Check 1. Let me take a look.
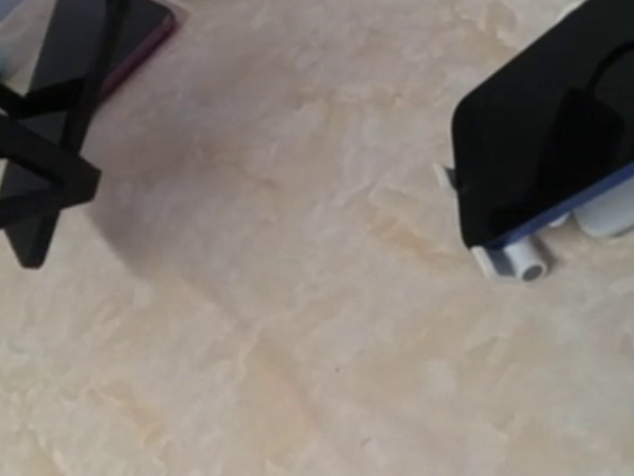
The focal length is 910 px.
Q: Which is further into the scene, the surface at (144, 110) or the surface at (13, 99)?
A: The surface at (144, 110), by depth.
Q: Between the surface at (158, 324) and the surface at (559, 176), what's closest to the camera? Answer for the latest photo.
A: Looks like the surface at (559, 176).
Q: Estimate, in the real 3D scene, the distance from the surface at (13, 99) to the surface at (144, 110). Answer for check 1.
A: Estimated: 4.7 in.
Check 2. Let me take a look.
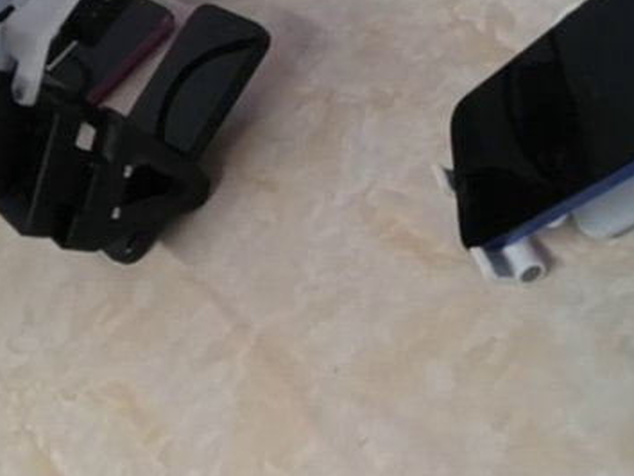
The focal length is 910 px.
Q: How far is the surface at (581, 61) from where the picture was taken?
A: It's about 12.7 in away.
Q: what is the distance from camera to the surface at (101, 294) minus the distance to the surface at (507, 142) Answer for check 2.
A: Depth difference is 4.6 in.
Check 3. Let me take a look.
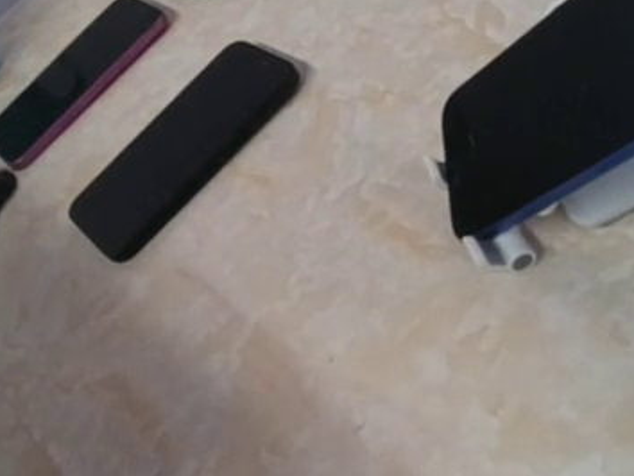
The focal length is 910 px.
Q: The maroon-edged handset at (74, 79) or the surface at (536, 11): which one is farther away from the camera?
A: The maroon-edged handset at (74, 79) sits farther back.
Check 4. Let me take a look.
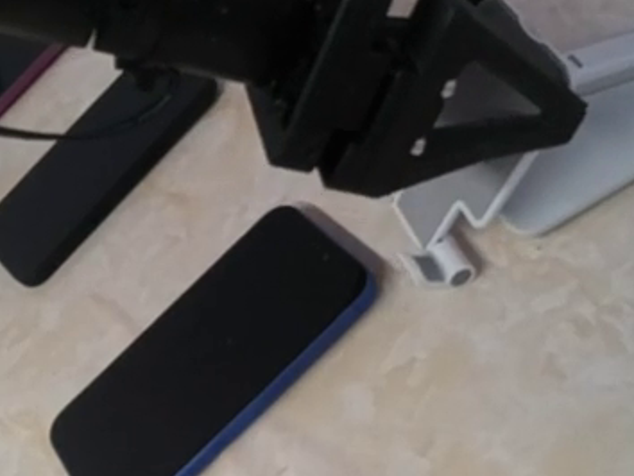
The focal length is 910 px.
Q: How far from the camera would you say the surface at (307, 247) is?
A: The camera is 14.9 in from the surface at (307, 247).
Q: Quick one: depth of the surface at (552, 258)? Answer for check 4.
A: 13.3 in.
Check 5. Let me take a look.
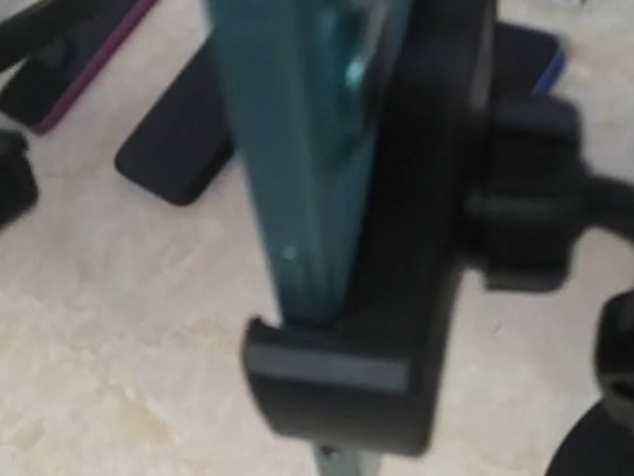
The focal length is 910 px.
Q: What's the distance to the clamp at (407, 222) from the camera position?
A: It's roughly 4.5 in from the lens.
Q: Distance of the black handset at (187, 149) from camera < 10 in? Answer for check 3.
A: no
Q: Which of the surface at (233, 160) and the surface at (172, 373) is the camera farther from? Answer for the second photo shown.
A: The surface at (233, 160).
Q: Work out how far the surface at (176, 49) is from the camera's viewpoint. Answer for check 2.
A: I'd estimate 19.7 in.
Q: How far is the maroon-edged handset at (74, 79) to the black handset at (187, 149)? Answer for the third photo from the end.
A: It comes to 6.1 in.
